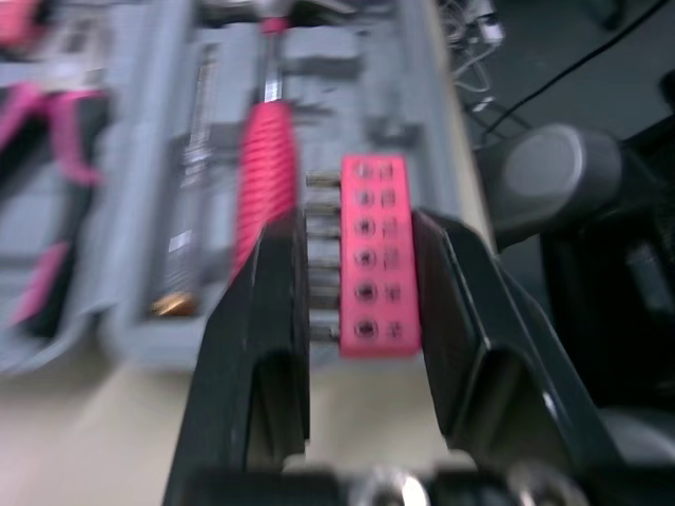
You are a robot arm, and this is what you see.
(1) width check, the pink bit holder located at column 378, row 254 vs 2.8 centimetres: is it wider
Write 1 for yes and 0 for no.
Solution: 0
